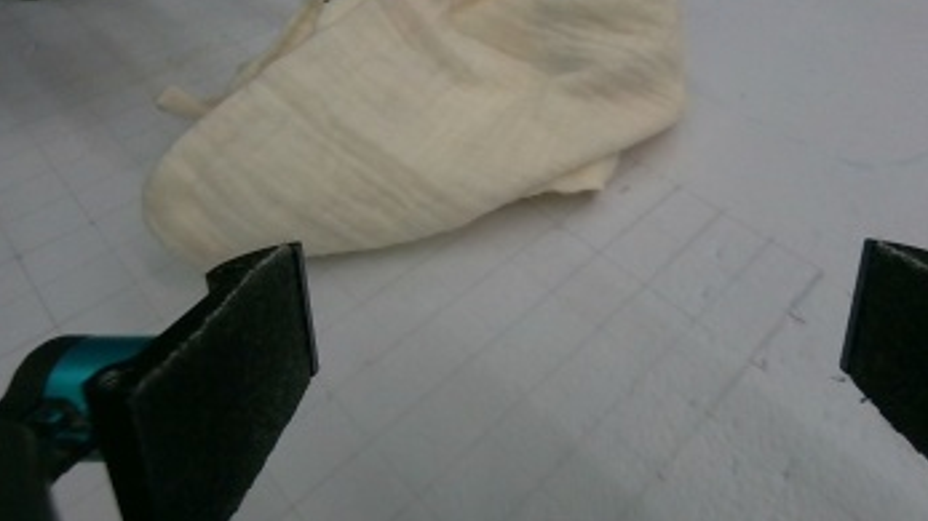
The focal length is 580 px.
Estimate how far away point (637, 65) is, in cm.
21.6
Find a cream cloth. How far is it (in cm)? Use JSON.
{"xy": [455, 89], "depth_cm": 20.5}
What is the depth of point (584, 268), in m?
0.196
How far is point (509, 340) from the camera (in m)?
0.177
